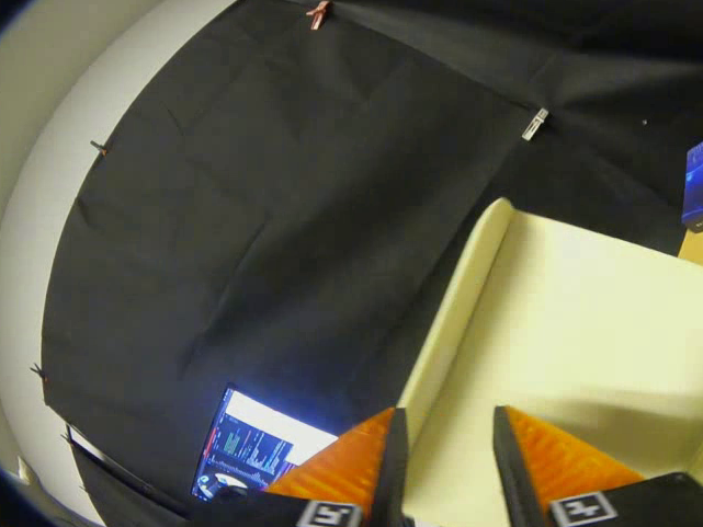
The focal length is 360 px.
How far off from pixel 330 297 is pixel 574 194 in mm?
673

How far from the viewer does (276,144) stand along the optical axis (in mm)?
879

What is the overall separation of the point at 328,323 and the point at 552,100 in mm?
857

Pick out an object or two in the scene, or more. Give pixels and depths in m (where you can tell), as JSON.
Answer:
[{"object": "lit monitor", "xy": [253, 446], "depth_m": 0.685}, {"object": "storage box", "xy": [615, 336]}]

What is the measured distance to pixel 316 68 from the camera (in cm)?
87.4

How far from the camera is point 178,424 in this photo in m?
0.853

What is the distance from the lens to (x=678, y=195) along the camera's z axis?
25.58 inches

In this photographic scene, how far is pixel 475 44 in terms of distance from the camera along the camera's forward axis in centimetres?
72.1

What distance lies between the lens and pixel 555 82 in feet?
2.245

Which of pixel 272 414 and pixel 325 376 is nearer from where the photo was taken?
pixel 272 414

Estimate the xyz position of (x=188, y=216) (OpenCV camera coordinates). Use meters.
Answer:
(-0.452, -0.140, 0.901)

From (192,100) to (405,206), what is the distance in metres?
0.783

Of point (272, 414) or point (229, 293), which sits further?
point (229, 293)

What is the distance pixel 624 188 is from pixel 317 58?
3.140 ft

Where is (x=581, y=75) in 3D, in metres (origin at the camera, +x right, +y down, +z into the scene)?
(0.509, -0.534, 0.617)

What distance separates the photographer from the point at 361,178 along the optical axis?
0.835m

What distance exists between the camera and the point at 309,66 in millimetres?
877
